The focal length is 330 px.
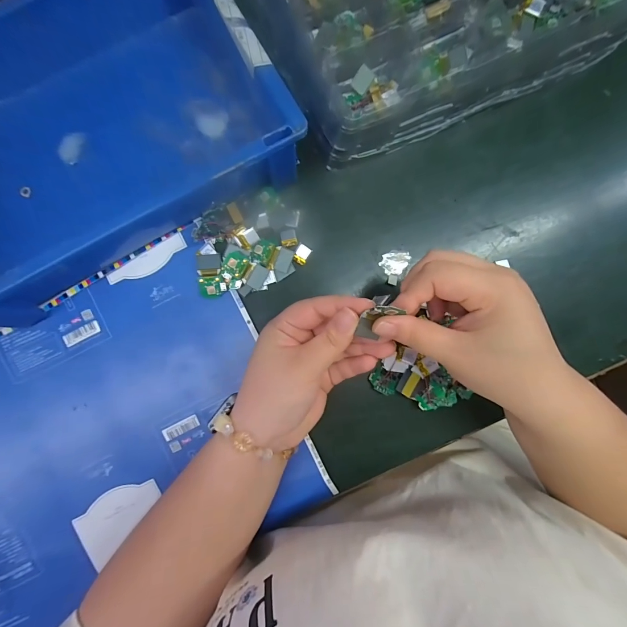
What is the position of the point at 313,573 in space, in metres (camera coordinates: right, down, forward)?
(0.000, 0.150, 0.189)

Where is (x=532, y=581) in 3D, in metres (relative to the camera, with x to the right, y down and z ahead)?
(0.111, 0.136, 0.166)

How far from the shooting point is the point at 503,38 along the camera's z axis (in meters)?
0.269

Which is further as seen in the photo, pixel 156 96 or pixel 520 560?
pixel 156 96

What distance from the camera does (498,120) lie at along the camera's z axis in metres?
0.321

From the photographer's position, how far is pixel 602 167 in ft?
1.081

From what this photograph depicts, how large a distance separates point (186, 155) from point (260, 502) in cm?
29.6

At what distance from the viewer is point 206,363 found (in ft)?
0.969

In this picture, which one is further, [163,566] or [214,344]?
[214,344]

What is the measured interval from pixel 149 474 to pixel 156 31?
16.33 inches

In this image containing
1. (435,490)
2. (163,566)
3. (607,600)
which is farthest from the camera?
(435,490)

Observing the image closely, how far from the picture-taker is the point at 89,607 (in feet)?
0.759

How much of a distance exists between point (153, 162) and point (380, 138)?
0.200 metres

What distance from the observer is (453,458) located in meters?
0.293

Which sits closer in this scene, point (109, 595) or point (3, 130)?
point (109, 595)

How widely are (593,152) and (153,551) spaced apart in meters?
0.525

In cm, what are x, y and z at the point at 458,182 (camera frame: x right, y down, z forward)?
(14.3, -12.9, 32.2)

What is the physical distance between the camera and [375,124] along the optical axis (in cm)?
26.5

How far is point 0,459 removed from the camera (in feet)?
0.951

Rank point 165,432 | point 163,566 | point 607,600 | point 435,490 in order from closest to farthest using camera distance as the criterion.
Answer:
point 607,600
point 163,566
point 435,490
point 165,432

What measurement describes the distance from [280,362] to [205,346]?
0.337 feet

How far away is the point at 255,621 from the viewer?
178mm

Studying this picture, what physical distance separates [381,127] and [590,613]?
0.325 meters
